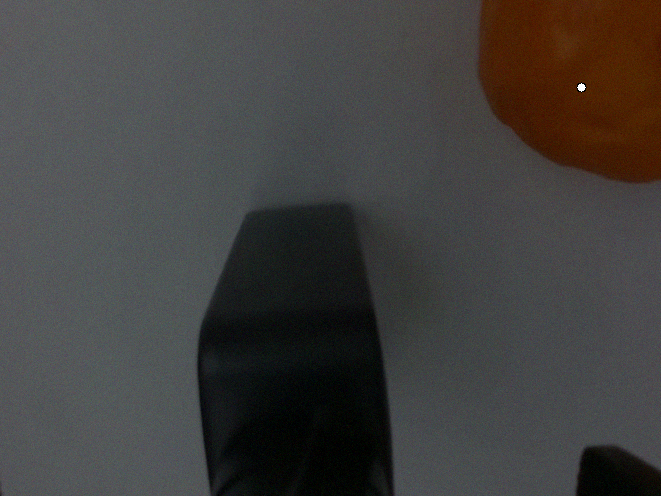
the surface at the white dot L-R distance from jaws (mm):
right 65
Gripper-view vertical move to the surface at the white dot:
up
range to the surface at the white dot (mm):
164
